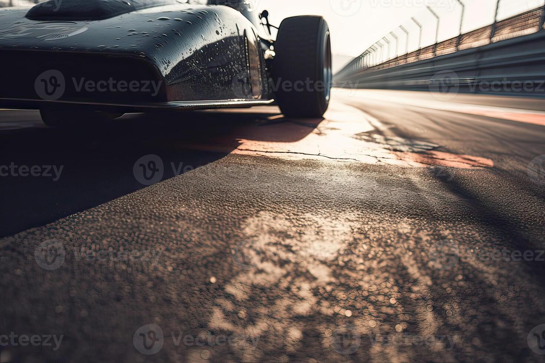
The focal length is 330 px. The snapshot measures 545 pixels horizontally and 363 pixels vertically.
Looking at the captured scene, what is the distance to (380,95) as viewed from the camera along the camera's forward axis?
9031 millimetres

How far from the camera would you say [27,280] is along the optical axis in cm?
54

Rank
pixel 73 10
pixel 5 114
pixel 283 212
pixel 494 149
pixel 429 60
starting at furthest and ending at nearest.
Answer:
pixel 429 60, pixel 5 114, pixel 494 149, pixel 73 10, pixel 283 212

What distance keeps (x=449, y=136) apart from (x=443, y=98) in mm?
5165

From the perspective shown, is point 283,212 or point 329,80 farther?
point 329,80

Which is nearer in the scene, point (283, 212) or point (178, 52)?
point (283, 212)

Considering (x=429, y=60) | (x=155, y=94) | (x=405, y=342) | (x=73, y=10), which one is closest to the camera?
(x=405, y=342)

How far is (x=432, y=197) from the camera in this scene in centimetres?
106

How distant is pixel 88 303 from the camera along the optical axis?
51 centimetres

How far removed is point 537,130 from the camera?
8.19 ft

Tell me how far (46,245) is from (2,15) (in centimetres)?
139

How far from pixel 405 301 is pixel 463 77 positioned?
8191 mm

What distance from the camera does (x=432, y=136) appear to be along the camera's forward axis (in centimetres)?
227

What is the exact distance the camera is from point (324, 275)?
2.07 ft

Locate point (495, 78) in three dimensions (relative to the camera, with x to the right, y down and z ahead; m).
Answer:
(4.05, -1.87, 5.98)

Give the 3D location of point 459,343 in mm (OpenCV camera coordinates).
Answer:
(271, 235, 478)

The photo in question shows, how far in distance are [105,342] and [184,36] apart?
3.69ft

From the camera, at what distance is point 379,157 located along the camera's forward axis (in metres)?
1.57

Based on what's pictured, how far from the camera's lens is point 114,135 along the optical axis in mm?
1713

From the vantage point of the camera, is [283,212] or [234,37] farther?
[234,37]

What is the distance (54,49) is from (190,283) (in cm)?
95

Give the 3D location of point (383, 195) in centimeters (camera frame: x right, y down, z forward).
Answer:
(36, 5, 106)

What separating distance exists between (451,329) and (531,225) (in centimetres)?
56
